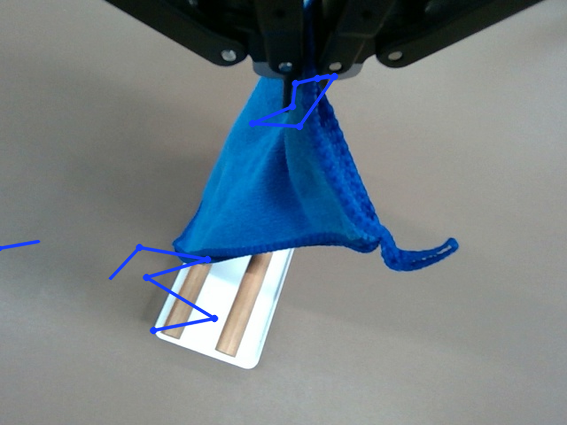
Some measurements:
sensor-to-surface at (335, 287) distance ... 38.7 centimeters
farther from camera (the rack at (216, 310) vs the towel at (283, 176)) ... The rack
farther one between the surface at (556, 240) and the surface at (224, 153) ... The surface at (556, 240)
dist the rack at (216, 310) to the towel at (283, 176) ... 19.4 centimeters
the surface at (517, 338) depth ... 40.2 centimeters
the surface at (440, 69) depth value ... 55.6 centimeters
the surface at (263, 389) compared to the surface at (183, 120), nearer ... The surface at (263, 389)
